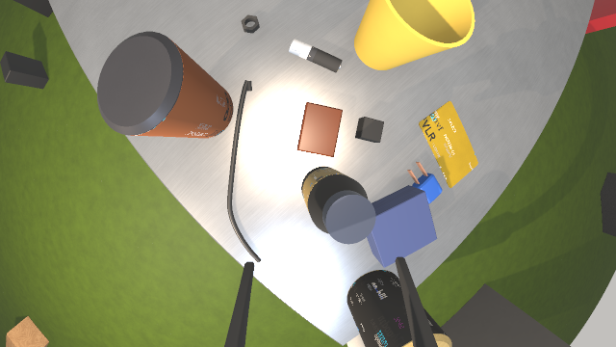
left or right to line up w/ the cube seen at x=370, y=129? From what I can see, right.
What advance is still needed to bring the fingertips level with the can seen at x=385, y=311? 0.007 m along the approach axis.
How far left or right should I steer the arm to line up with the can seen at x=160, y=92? Roughly 0.076 m left.
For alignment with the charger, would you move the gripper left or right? Hmm, right.
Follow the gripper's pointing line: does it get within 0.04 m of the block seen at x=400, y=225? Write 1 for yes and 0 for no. 0
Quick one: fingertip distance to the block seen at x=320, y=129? Approximately 0.125 m.
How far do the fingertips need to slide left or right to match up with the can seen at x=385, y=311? About 0.057 m right.
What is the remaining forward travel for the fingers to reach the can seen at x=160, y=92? Around 0.018 m to go.
